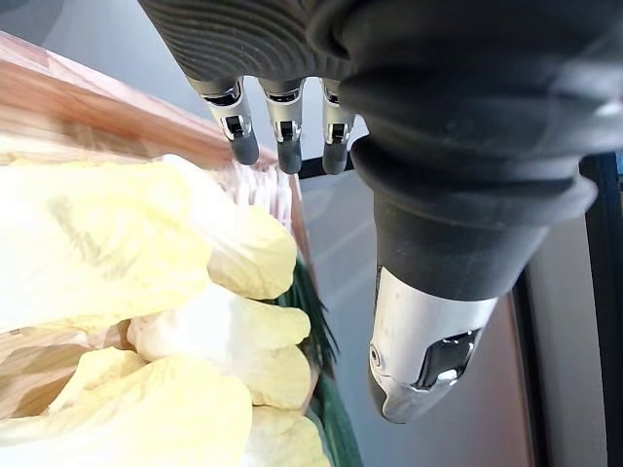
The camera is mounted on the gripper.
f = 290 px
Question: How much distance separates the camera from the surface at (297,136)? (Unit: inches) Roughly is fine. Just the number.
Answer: 7

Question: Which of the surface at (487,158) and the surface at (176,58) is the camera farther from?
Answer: surface at (176,58)

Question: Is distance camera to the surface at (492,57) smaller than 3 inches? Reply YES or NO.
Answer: YES

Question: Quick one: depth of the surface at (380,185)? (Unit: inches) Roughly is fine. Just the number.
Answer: 3

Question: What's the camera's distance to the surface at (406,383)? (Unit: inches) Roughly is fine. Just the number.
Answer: 4

